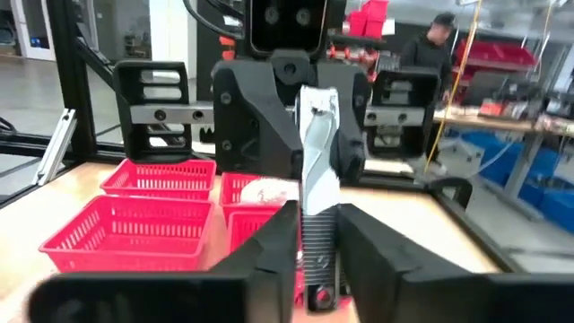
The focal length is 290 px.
shift to point the fingers at the small silver tube @ (316, 170): Left by 1 millimetre and up by 16 millimetres
